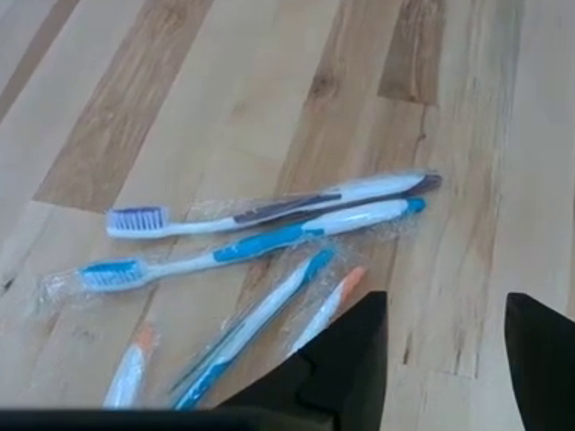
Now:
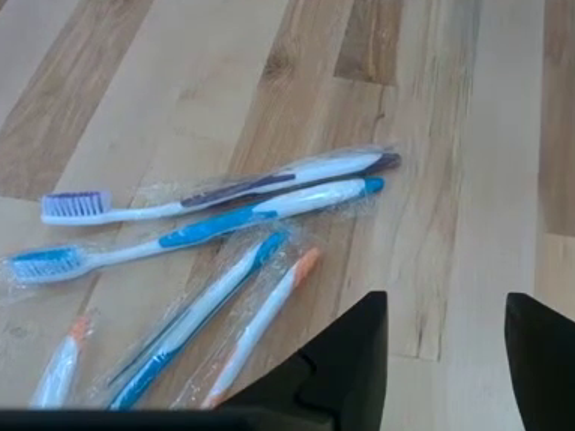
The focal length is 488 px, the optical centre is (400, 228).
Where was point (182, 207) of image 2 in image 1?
[235, 223]
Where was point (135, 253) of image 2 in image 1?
[192, 266]
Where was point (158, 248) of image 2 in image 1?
[213, 262]
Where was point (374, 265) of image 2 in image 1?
[415, 284]
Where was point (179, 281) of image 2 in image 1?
[232, 294]
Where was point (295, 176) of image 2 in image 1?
[341, 195]
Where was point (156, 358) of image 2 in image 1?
[213, 367]
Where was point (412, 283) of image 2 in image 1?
[451, 302]
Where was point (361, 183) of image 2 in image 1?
[403, 204]
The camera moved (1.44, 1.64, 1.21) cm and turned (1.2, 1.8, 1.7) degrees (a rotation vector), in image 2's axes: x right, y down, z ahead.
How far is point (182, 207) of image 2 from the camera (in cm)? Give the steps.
In image 1: (235, 223)
Lens distortion: small
Without the rotation = (235, 223) rotated by (-1.2, -1.8, -1.7) degrees = (218, 238)
Shift in x = 218 - 182 = 36 px
Pixels from centre = 218 - 400 = -182 px
Depth = (focal length * move right - pixels from centre * move ahead) / shift = (488 * 1.44 - (-182) * 1.21) / 36 = (702.72 - (-220.22)) / 36 = 922.94 / 36 = 25.6 cm
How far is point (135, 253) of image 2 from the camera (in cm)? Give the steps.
In image 1: (192, 266)
Lens distortion: small
Without the rotation = (192, 266) rotated by (-1.2, -1.8, -1.7) degrees = (175, 283)
Shift in x = 175 - 135 = 40 px
Pixels from centre = 175 - 400 = -225 px
Depth = (focal length * move right - pixels from centre * move ahead) / shift = (488 * 1.44 - (-225) * 1.21) / 40 = (702.72 - (-272.25)) / 40 = 974.97 / 40 = 24.4 cm
